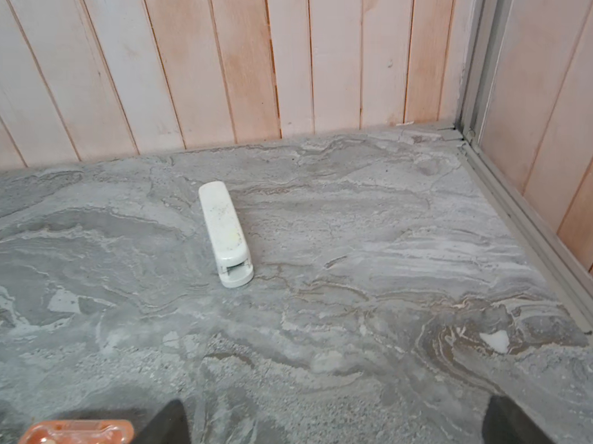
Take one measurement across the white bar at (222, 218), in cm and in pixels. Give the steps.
Actual span ~ 11.0 cm
Edges: (213, 181), (239, 286)
Apparent span = sqrt((239 - 213)**2 + (286 - 181)**2) = 108 px
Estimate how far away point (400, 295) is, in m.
0.34
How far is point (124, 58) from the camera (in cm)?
46.8
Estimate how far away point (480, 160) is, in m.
0.51
